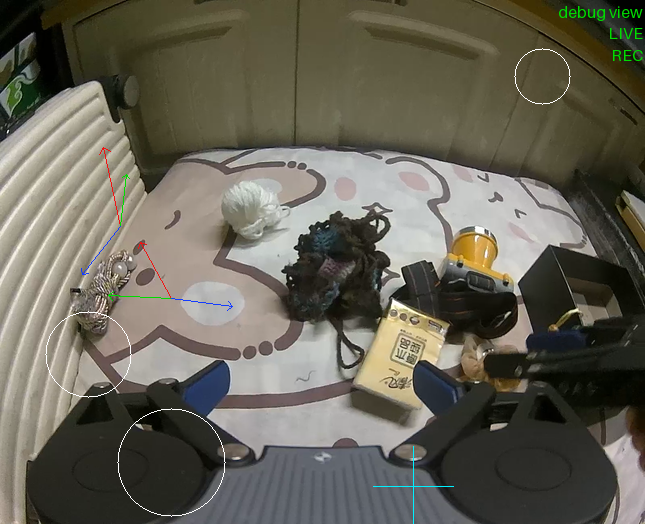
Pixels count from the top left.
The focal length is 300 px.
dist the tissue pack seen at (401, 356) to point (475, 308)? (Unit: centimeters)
About 7.6 cm
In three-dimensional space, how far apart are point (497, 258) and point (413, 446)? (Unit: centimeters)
About 32.6 cm
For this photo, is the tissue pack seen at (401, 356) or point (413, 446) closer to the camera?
Point (413, 446)
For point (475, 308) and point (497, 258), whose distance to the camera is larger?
Point (497, 258)
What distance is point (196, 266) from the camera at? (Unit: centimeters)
About 28.4 cm
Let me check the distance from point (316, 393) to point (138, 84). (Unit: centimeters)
About 41.1 cm
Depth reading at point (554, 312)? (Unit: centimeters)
About 22.3 cm
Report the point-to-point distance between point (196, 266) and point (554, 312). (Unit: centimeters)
About 35.4 cm
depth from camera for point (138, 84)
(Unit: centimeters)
About 25.6 cm
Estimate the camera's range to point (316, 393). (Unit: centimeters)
About 22.4 cm
